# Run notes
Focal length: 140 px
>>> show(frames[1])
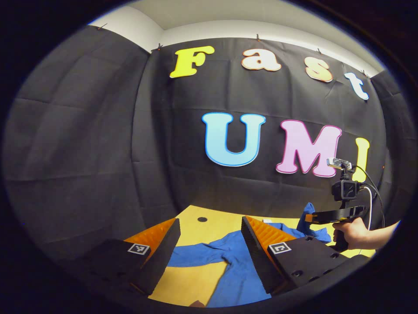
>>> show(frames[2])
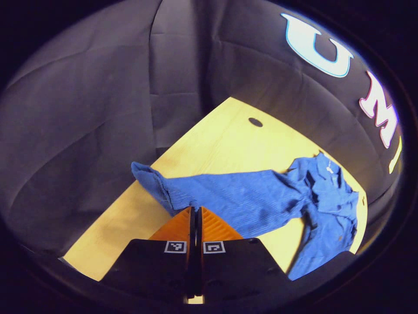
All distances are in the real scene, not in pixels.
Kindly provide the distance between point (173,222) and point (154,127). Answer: roughly 65 cm
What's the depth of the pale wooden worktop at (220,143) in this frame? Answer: I'd estimate 36 cm.
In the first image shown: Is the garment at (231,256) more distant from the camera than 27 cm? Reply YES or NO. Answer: YES
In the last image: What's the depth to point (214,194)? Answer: Its depth is about 24 cm.
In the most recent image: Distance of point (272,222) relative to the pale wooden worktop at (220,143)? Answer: Roughly 24 cm in a straight line.
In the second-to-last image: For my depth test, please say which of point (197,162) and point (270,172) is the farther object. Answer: I'd go with point (197,162).
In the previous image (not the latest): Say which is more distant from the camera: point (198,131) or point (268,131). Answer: Point (198,131), it's more distant.
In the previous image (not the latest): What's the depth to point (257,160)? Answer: Close to 71 cm.
